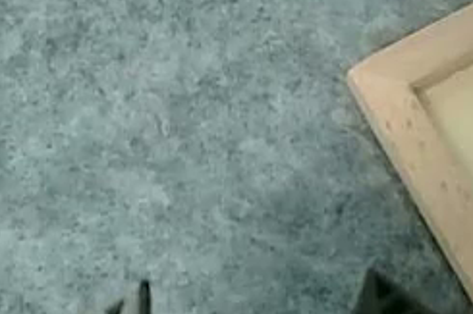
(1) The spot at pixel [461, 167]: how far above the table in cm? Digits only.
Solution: 0.0
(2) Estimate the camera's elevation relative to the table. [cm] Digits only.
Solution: 17.9
